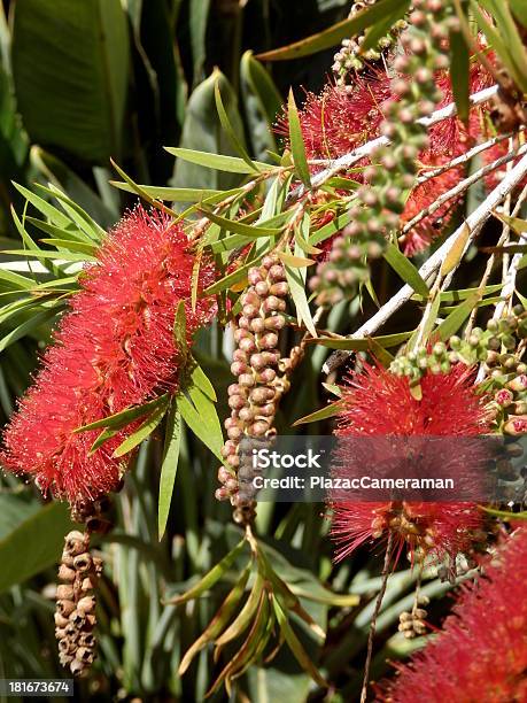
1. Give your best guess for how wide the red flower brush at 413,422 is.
2.1 inches
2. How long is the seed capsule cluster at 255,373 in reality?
3.9 inches
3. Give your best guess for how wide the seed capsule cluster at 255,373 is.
0.8 inches
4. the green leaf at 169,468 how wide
0.3 inches
